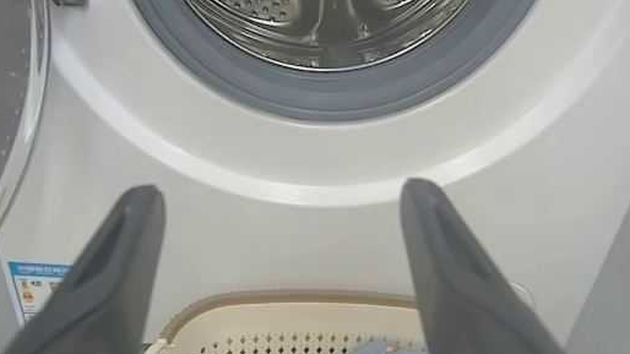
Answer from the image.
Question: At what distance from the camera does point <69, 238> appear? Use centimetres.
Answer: 54.4cm

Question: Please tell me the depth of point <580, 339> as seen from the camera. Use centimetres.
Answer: 71.0cm

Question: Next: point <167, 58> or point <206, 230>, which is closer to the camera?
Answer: point <167, 58>

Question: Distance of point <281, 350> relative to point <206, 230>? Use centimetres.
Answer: 13.7cm

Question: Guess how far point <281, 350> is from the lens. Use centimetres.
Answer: 58.9cm

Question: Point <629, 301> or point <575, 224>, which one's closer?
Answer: point <575, 224>

